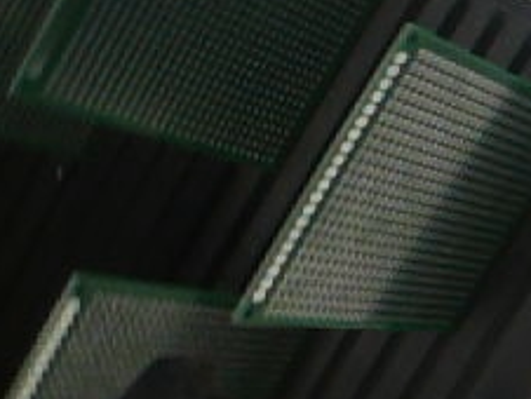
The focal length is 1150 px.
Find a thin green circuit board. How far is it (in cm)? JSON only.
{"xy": [426, 181], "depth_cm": 22.6}
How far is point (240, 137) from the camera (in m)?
0.265
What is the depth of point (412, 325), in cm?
25.3
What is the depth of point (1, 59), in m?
0.269
